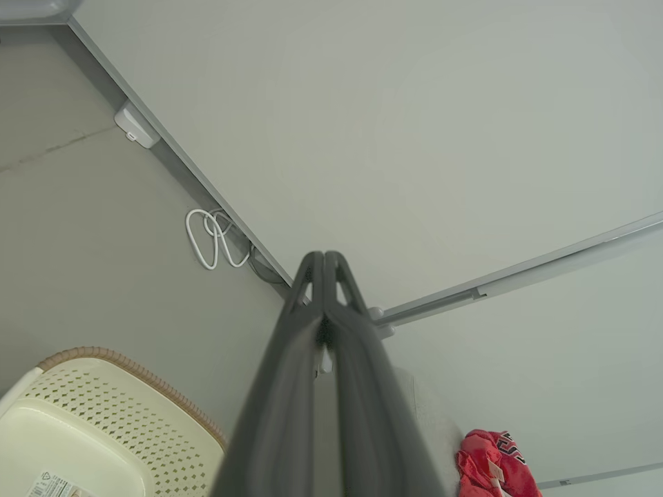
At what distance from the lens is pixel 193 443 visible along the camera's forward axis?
44.4 cm

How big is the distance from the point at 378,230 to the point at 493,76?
37.7 centimetres

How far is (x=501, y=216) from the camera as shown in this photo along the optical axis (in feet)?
2.405

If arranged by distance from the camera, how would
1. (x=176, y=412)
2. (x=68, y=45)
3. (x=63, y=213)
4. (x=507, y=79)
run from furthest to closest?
(x=68, y=45), (x=507, y=79), (x=63, y=213), (x=176, y=412)

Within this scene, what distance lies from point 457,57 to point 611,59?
26.2cm

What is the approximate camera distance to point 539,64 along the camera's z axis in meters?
0.563

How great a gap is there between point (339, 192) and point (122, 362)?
0.513m

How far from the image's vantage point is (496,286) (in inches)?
33.13

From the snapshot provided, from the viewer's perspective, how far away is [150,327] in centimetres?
58.5

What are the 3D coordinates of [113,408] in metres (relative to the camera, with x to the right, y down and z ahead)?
(-0.272, 0.200, 0.419)

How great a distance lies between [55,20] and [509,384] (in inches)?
55.68

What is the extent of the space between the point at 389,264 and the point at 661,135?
0.592 meters

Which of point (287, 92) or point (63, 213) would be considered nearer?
point (63, 213)

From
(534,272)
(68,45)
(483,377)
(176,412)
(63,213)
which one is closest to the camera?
(176,412)

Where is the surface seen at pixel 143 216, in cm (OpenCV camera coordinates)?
(-36.9, -6.3, 66.0)

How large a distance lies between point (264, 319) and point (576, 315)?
0.797m

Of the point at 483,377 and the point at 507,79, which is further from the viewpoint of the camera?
the point at 483,377

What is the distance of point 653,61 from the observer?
1.757 feet

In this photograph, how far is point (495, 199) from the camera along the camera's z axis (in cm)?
71.4

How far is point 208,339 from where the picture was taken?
2.249 ft

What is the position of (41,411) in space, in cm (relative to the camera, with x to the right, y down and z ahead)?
(-35.2, 19.8, 39.9)

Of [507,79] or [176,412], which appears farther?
[507,79]

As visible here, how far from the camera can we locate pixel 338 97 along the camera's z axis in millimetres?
630
